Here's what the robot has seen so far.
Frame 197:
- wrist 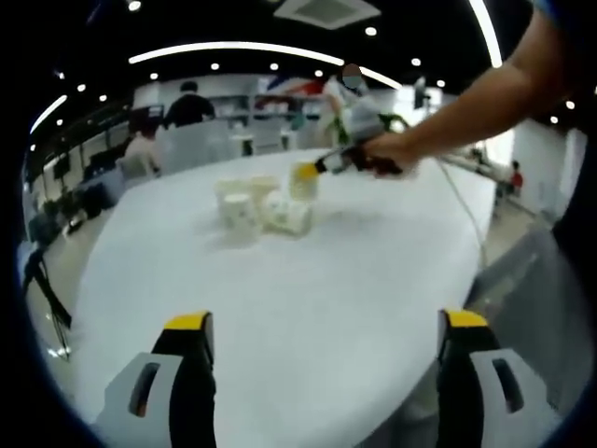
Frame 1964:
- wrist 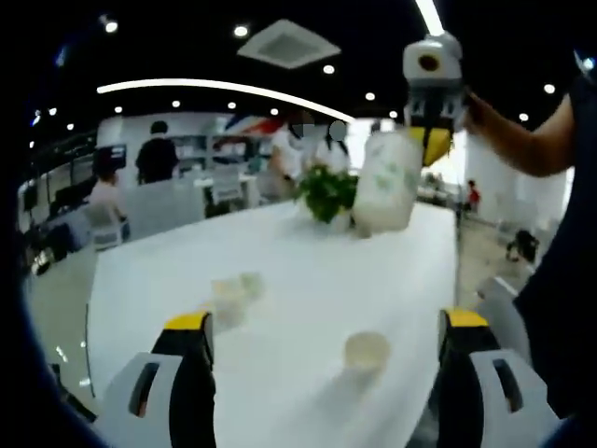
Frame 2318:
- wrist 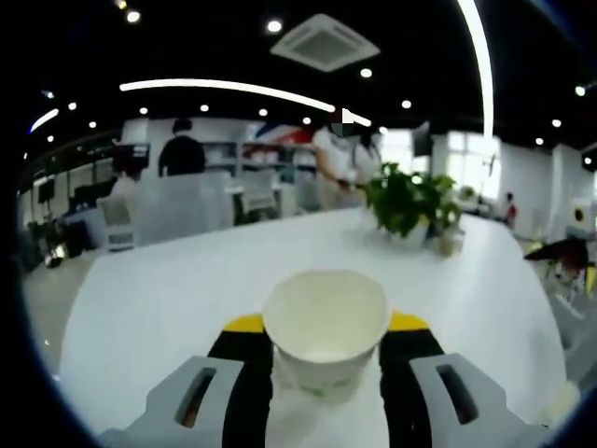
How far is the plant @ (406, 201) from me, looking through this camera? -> 0.579 metres
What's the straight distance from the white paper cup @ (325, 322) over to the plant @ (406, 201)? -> 0.548 metres
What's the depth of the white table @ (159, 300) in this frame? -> 0.311 metres
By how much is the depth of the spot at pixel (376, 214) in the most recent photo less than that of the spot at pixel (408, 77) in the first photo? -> 3.400 metres
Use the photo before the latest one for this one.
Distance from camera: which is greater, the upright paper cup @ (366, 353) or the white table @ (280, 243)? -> the white table
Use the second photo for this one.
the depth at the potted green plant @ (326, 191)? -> 0.795 metres
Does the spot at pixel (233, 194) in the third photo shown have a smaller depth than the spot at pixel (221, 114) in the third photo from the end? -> yes
